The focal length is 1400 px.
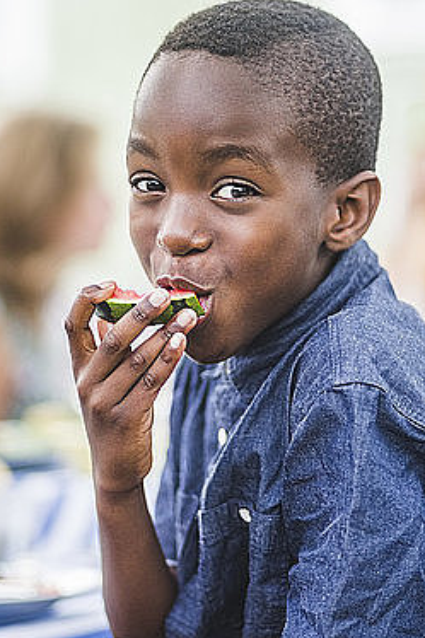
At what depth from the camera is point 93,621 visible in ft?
6.96

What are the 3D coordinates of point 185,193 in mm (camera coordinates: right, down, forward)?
(-30, -137, 1529)

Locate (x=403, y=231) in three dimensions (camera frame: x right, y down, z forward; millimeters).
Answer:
(664, -305, 4851)

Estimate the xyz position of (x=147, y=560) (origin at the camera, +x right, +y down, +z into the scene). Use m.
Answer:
(-0.08, 0.29, 1.72)

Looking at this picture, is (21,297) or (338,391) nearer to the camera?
(338,391)

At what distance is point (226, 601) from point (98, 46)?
289 inches

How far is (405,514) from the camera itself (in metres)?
1.45

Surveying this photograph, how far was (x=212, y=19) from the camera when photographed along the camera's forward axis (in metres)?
1.57

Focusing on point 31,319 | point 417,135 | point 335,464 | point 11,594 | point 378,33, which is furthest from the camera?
point 378,33

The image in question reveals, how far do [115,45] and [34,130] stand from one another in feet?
14.9

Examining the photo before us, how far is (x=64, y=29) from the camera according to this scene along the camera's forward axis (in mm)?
8915

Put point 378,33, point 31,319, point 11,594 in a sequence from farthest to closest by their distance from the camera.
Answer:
point 378,33 → point 31,319 → point 11,594

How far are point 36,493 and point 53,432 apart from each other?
1.61 ft

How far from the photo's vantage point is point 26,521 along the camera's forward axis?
112 inches

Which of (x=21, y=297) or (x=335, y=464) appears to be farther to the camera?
(x=21, y=297)

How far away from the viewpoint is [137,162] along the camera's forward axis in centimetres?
158

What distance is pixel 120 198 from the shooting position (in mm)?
5084

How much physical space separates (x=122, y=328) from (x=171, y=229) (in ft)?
0.40

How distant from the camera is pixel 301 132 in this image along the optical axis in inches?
59.8

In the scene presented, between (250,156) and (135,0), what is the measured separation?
7.41 metres

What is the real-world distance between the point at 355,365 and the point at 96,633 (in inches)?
31.6

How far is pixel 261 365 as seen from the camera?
5.42 ft

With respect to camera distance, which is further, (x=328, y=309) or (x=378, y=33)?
(x=378, y=33)
